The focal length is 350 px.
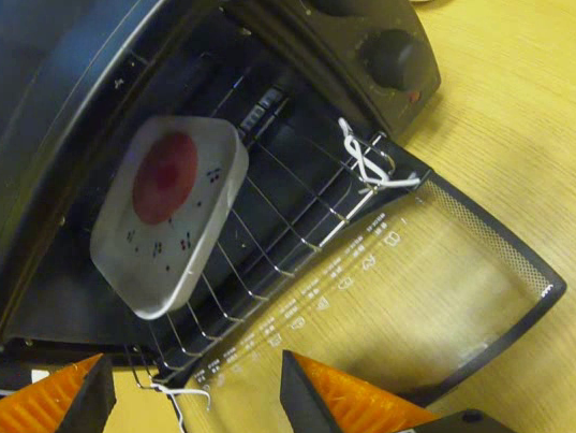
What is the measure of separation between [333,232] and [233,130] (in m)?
0.100

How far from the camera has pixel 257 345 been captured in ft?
0.831

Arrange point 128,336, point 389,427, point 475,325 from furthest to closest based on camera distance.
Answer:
point 128,336 > point 475,325 > point 389,427

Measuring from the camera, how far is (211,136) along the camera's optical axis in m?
0.230

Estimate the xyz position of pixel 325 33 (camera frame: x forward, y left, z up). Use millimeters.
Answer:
(135, -22, 93)

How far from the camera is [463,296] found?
181mm

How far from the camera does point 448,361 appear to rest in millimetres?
167

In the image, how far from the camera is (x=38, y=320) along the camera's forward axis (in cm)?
16.5

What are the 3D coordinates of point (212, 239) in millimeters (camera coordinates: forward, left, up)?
(210, 46, -16)

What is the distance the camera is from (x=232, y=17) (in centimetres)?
11.8

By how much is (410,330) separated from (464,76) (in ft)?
0.714

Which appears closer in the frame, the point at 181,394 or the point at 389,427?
the point at 389,427

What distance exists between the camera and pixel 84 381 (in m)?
0.101

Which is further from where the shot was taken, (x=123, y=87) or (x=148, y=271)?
(x=148, y=271)

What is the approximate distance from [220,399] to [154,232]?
6.62 inches

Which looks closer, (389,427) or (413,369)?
(389,427)

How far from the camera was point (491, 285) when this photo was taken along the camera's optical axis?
6.86 inches

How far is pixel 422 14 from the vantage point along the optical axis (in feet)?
0.897

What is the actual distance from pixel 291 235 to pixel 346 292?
6.0 cm

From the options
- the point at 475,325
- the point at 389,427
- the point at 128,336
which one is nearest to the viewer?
the point at 389,427

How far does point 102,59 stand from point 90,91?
15mm

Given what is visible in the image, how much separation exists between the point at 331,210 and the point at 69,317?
0.193 meters

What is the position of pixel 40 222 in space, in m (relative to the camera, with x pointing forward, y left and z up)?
(0.110, 0.096, -0.003)
